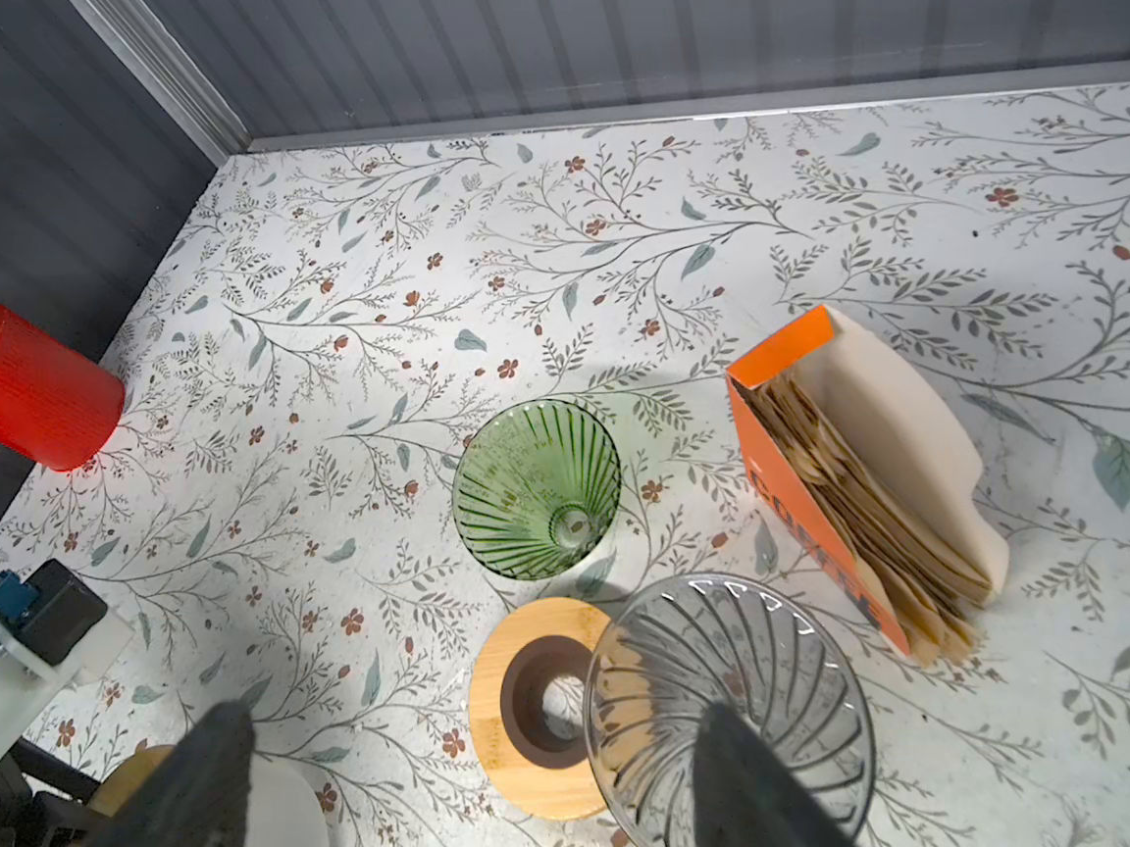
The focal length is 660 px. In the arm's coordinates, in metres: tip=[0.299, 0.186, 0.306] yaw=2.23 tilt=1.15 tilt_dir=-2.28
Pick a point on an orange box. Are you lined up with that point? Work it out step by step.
Orange box: at (817, 522)
Going straight down, the gripper lands at: (715, 839)
Error right in the image ≈ 0.076 m
Error up in the image ≈ 0.107 m
Image right, in the arm's axes = (cos(yaw), sin(yaw)) = (cos(2.23), sin(2.23)) = (-0.612, 0.790)
Image up, in the arm's axes = (-sin(yaw), cos(yaw)) = (-0.790, -0.612)
Move = error right × image right + error up × image up = 0.076 × (-0.612, 0.790) + 0.107 × (-0.790, -0.612) = (-0.131, -0.005) m
Goal = tip + move = (0.299, 0.186) + (-0.131, -0.005) = (0.168, 0.181) m
Distance to move = √((-0.131)² + (-0.005)²) = 0.131 m
Lined up (within 0.02 m)? 0.131 ≥ 0.02, so no
